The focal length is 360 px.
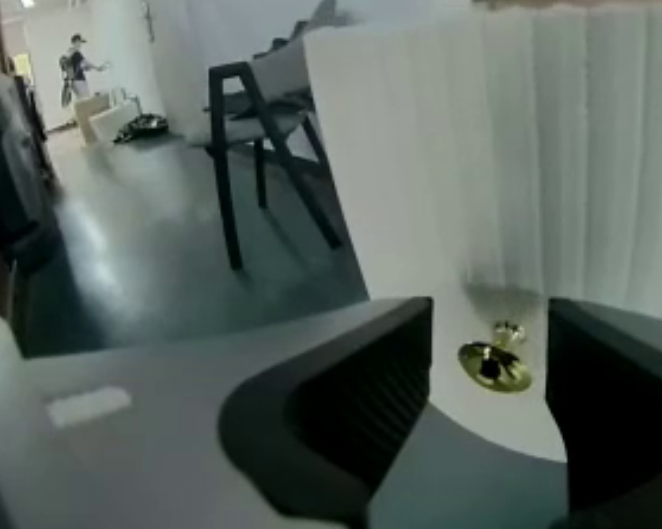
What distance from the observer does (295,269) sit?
3.919ft

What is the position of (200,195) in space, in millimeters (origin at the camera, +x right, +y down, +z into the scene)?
(-644, -300, 1852)

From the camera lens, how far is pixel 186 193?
1.914 metres

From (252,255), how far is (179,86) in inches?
79.94

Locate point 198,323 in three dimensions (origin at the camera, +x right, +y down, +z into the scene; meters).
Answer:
(-0.378, 0.176, 1.136)

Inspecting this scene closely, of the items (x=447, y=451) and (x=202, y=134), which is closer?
(x=447, y=451)

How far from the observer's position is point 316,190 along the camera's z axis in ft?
5.273

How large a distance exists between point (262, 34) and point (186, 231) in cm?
90.0

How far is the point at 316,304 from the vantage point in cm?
105.2

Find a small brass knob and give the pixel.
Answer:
(494, 359)

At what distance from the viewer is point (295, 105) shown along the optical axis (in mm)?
1117

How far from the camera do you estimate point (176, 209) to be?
5.861ft

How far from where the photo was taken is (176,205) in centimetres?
182.9

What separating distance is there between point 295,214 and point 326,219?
0.316 metres

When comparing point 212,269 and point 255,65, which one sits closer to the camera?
point 255,65

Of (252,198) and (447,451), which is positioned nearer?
(447,451)

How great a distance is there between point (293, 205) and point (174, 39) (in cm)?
187.4

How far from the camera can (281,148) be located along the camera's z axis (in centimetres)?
102.3
